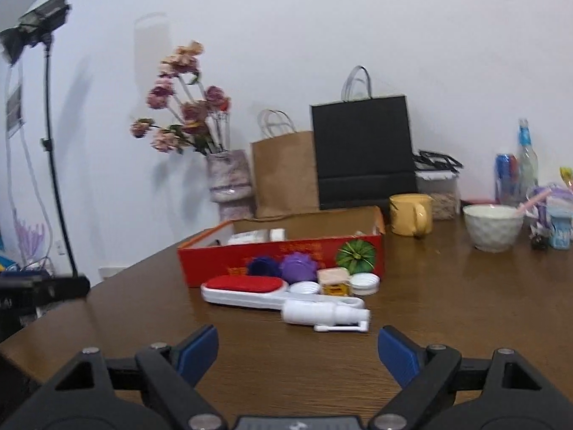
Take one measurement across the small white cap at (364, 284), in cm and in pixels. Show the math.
Real size: about 3.9 cm
Opposite edges: (350, 284), (379, 284)
Size in the image = 379 - 350 = 29 px
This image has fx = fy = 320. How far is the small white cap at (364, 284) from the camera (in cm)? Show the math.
Distance = focal length * real size / size in the image = 320 * 3.9 / 29 = 43.0 cm
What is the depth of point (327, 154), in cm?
77.6
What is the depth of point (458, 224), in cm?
68.2
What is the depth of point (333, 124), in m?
0.748
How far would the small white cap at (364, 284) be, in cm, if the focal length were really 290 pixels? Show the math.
Distance = focal length * real size / size in the image = 290 * 3.9 / 29 = 39.0 cm
